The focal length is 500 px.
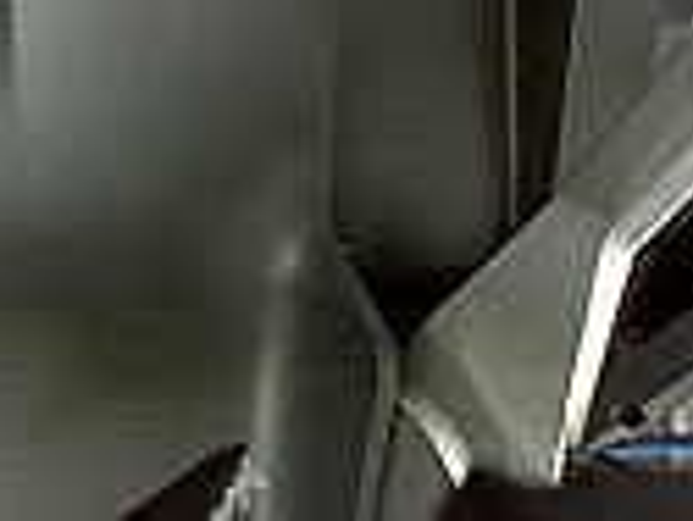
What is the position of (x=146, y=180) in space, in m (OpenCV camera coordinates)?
(-0.070, -0.028, 0.170)

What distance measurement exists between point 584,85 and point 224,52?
25.8cm

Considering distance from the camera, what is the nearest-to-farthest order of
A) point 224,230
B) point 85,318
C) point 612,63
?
point 85,318, point 224,230, point 612,63

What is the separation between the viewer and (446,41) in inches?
12.00

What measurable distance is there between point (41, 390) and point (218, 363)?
6.4 centimetres

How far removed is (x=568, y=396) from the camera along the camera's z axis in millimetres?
178

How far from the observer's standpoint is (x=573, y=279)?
0.18 metres

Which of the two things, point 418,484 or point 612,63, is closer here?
point 418,484

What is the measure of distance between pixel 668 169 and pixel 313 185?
0.12 metres

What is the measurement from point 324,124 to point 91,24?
9.6cm

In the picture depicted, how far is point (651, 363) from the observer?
0.17m

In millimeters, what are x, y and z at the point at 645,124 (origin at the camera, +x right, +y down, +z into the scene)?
(94, -43, 165)

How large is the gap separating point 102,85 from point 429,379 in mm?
163

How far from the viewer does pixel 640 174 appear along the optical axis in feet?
0.55

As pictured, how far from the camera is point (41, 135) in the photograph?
14.7 cm

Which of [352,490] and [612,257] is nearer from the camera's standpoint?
[612,257]

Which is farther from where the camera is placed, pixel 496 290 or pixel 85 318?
pixel 496 290

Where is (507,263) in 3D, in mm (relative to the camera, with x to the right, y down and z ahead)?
(60, 1, 191)

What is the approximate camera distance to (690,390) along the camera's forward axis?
0.16 m

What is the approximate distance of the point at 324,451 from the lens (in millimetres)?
211

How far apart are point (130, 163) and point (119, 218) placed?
19mm

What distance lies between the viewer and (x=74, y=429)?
16.5 cm

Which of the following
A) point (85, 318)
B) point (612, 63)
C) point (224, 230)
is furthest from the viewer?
point (612, 63)
